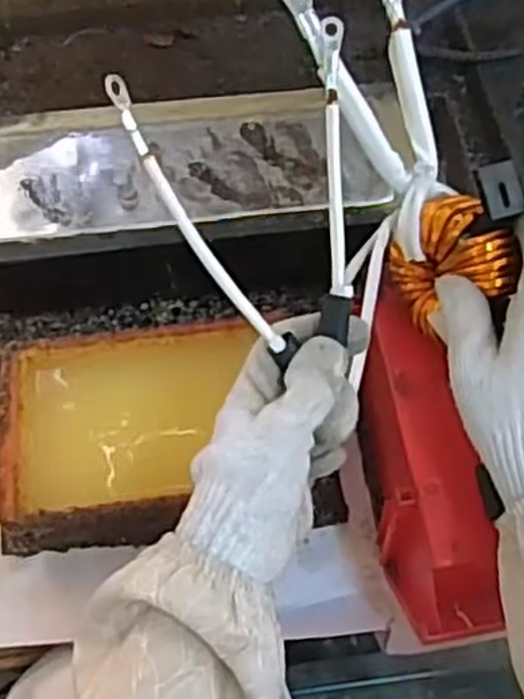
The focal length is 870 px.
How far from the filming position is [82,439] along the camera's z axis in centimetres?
57.1

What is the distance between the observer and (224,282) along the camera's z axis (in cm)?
43.0

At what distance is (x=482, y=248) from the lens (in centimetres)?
47.1

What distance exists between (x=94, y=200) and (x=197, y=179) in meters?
0.077

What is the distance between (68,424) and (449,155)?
1.165ft

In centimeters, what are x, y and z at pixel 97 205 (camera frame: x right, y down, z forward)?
(-12.0, -10.7, 64.9)

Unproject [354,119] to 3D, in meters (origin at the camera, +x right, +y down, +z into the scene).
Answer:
(0.054, -0.133, 0.498)

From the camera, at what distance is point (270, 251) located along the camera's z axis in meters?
0.691

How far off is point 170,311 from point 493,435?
318 millimetres

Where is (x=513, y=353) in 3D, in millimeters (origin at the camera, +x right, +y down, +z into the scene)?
(128, 2, 433)

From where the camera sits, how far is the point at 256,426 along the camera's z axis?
0.421 m

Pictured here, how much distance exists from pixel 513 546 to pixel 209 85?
0.513 metres

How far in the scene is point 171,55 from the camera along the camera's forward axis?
814mm

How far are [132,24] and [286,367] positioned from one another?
1.761 ft

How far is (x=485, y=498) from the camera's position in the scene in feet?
1.527

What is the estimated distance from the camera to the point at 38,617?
1.910 feet

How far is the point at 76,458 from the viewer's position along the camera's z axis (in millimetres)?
563

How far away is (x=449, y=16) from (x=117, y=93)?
0.549 meters
